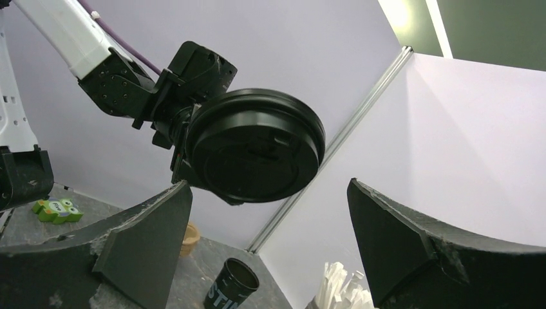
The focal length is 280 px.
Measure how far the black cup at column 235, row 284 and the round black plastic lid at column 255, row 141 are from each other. 462 mm
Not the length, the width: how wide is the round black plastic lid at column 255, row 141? 90 mm
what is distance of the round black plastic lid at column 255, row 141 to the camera 167 mm
